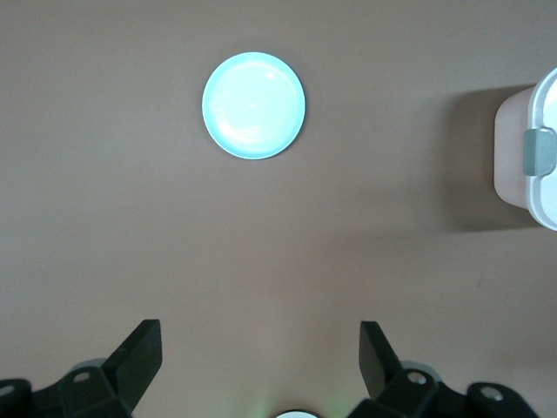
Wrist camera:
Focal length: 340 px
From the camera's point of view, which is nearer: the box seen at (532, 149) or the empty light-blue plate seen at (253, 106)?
the box

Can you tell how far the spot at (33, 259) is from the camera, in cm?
68.8cm

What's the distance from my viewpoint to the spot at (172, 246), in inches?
26.4in

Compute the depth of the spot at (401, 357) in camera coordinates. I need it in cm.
68.7cm

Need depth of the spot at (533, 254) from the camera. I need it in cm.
64.0cm

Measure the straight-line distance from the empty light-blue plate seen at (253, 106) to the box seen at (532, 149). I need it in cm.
43.9cm

